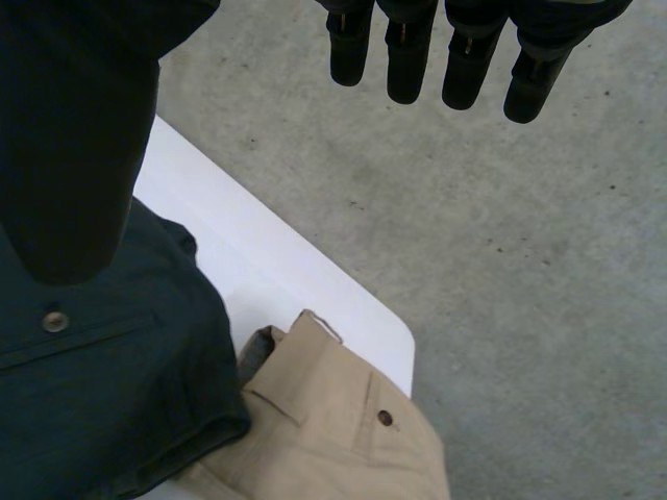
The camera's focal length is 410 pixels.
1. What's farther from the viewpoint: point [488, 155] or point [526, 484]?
Point [526, 484].
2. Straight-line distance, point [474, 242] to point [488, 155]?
142 mm.
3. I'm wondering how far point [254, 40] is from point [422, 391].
715 mm.
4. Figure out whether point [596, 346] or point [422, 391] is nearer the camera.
Point [596, 346].
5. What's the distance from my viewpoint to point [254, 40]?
653 mm.
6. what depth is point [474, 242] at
679 mm.
